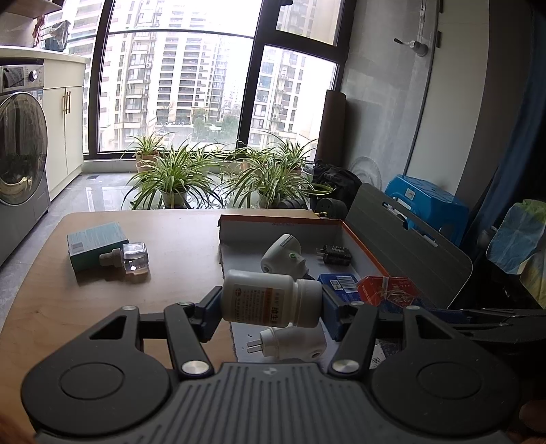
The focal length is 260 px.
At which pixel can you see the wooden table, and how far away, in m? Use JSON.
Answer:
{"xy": [102, 307], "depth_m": 0.256}

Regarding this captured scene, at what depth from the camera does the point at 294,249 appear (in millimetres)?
358

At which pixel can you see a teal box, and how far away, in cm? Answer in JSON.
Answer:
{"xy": [96, 244], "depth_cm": 30.9}

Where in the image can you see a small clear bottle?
[131, 258]

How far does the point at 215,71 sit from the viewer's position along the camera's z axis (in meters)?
1.542

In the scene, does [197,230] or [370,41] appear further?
[370,41]

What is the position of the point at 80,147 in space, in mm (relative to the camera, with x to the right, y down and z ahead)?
(-1399, -633, 1395)

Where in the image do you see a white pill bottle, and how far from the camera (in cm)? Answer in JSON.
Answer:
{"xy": [270, 297], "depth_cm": 12.9}

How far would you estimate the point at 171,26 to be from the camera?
1.255 m

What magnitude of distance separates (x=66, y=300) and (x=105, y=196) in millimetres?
1321

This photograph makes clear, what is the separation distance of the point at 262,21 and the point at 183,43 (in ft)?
1.936

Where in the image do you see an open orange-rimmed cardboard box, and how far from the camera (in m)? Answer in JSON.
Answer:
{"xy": [362, 246], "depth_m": 0.404}

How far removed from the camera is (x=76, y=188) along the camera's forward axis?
130.2 centimetres

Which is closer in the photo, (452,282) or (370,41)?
(452,282)

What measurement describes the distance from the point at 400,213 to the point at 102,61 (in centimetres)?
209.1

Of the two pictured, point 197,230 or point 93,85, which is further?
point 93,85

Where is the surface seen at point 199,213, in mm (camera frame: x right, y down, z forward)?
(-147, -40, 500)

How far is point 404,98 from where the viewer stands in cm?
118.8

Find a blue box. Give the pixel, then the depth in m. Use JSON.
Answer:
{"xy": [340, 282], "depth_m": 0.331}

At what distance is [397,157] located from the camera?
4.301ft

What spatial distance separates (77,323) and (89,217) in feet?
0.910

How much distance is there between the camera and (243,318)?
5.08 inches

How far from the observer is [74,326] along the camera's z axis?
0.218m
